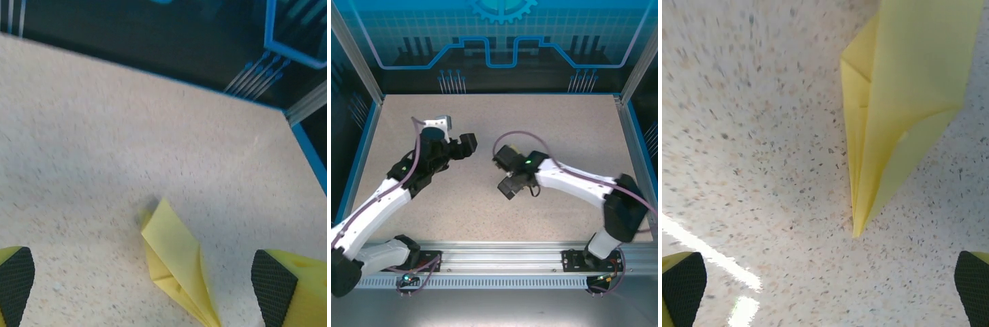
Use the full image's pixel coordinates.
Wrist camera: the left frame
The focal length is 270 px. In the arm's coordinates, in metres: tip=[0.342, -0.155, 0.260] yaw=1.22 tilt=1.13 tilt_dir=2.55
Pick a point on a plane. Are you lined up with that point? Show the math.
Plane: at (176, 262)
Where the gripper would land if it went straight down: (37, 315)
Gap right in the image ≈ 0.178 m
Gap up in the image ≈ 0.076 m
Image right, in the arm's axes = (cos(yaw), sin(yaw)) = (cos(1.22), sin(1.22)) = (0.344, 0.939)
Image up, in the arm's axes = (-sin(yaw), cos(yaw)) = (-0.939, 0.344)
Move = gap right * image right + gap up * image up = 0.178 * (0.344, 0.939) + 0.076 * (-0.939, 0.344) = (-0.010, 0.193) m
Target = tip + move = (0.342, -0.155) + (-0.010, 0.193) = (0.332, 0.038) m
Length of the move = sqrt((-0.010)^2 + 0.193^2) = 0.193 m
Lined up (within 0.02 m)? 0.193 >= 0.02, so no
